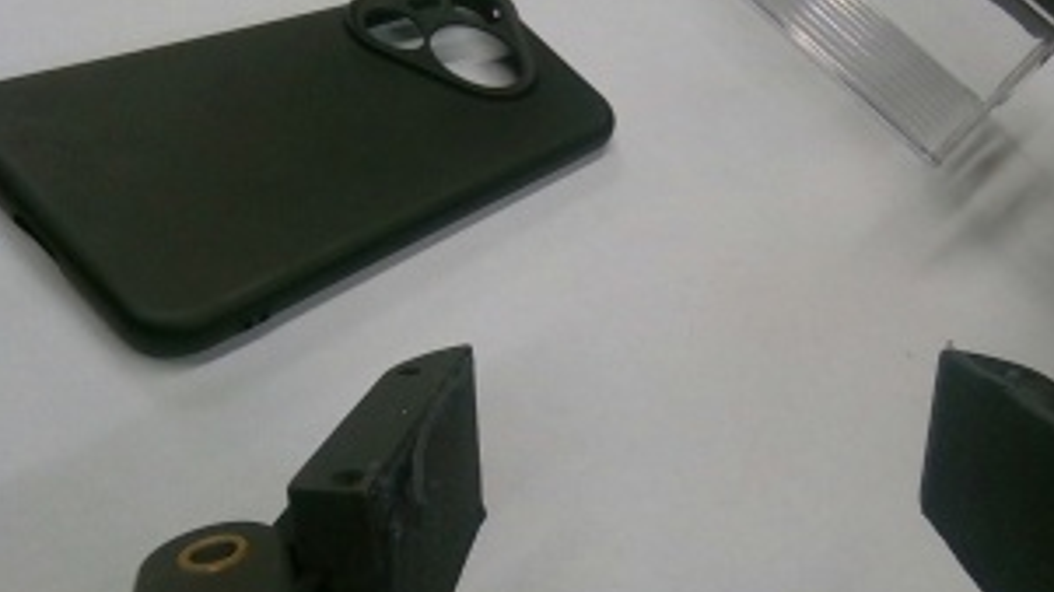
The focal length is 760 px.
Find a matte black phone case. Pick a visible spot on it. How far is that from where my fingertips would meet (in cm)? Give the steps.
Where the fingertips would meet: at (694, 406), depth: about 11.2 cm
Matte black phone case: at (222, 166), depth: about 17.9 cm
Forward = object depth - fingertip depth = 17.9 - 11.2 = 6.7 cm
Right of the fingertips: about -10.6 cm
Down from the fingertips: about -5.6 cm
Distance = sqrt(forward^2 + right^2 + down^2) = sqrt(6.7^2 + (-10.6)^2 + (-5.6)^2) = 13.7 cm
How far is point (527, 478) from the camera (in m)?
0.182
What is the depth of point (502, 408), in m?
0.189
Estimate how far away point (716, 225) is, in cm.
26.0
